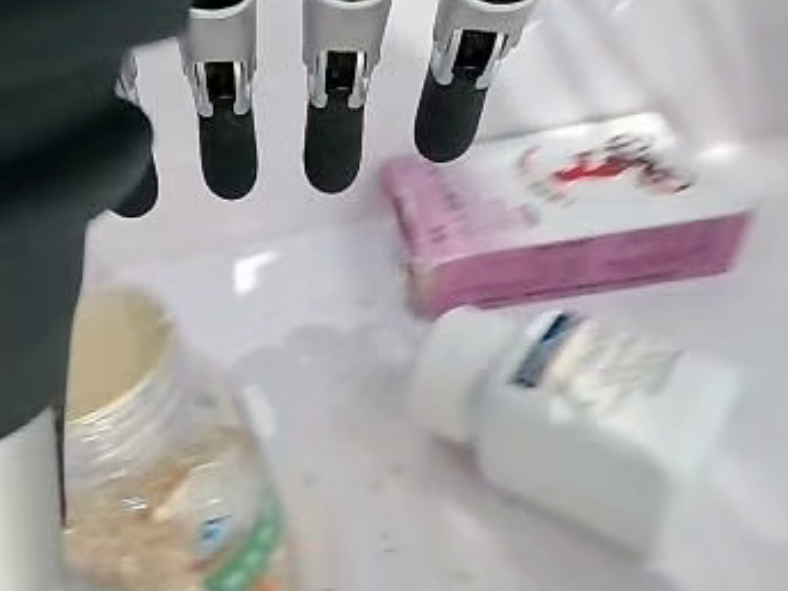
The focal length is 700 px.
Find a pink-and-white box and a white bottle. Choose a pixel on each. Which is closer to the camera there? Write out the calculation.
Pink-and-white box: pixel (587, 207), depth ≈ 23.9 cm
White bottle: pixel (592, 422), depth ≈ 15.8 cm
Comparison: 15.8 < 23.9
Closer to the camera: white bottle
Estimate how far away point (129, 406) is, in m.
0.12
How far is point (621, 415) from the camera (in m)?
0.16
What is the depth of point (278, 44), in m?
0.26
